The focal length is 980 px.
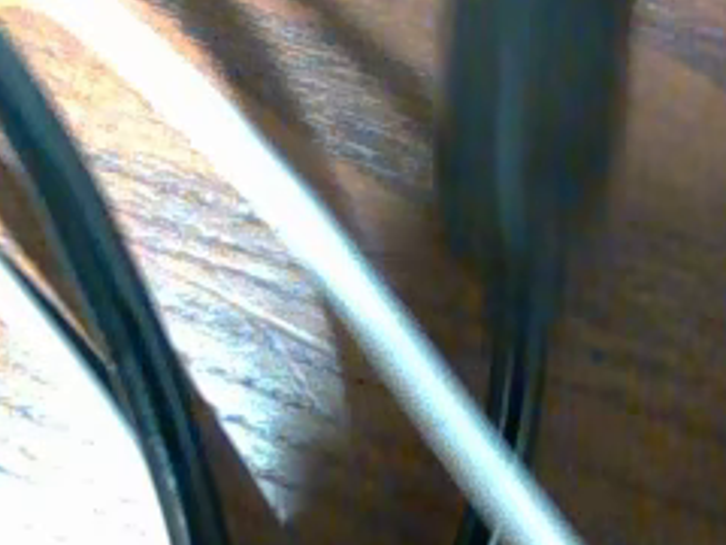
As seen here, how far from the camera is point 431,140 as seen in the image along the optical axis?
0.288ft

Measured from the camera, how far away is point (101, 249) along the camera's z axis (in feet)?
0.30

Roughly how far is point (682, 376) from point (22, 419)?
61 mm

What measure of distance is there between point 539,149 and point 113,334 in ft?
0.14

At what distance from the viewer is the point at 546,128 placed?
0.09 meters

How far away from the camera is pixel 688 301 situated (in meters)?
0.09

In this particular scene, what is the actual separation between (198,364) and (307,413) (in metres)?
0.01

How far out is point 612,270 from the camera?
0.09 m

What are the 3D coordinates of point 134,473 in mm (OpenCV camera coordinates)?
(-22, 20, 93)

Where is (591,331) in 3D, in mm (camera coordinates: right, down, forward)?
(19, 5, 87)

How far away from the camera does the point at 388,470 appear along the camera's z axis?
9.0cm

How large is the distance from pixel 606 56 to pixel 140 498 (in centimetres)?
5.8

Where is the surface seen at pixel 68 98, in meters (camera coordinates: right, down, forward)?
(-0.028, -0.016, 0.092)

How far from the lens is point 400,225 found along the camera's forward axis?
0.09 m

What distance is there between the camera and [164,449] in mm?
90

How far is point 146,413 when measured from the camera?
90 millimetres

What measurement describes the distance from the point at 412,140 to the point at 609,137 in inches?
0.63
